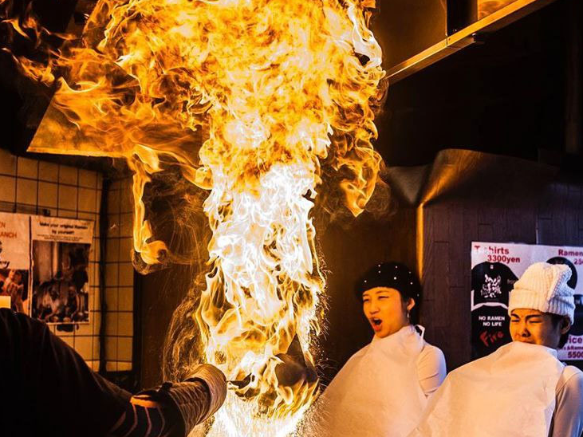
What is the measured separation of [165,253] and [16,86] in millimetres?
1747

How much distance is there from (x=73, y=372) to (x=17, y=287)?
9.79ft

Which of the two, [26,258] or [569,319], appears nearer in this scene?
[569,319]

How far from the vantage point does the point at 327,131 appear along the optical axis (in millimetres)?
3944

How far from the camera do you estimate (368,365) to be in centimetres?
468

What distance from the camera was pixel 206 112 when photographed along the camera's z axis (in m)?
3.93

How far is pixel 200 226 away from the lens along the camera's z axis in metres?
4.85

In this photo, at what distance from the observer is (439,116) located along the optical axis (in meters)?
6.84

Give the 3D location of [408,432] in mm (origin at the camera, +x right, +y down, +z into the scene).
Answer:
(855, 1566, 4320)

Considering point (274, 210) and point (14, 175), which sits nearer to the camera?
point (274, 210)

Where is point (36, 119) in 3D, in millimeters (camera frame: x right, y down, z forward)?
(-1759, -684, 4030)

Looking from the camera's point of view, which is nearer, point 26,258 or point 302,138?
point 302,138

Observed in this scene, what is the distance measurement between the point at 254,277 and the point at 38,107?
188 centimetres

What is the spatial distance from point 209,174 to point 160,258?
1.21 m

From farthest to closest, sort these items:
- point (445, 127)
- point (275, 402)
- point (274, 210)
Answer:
point (445, 127)
point (274, 210)
point (275, 402)

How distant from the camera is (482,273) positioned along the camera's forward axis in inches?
202

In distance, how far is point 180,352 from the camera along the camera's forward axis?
178 inches

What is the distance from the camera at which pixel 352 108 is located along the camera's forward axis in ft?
13.6

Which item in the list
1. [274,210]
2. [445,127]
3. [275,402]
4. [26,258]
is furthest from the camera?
[445,127]

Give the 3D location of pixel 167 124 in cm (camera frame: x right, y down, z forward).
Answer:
(-90, -68, 426)

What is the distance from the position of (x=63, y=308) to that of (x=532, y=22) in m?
5.29

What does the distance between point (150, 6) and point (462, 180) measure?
283 cm

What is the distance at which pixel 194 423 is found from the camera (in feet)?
8.12
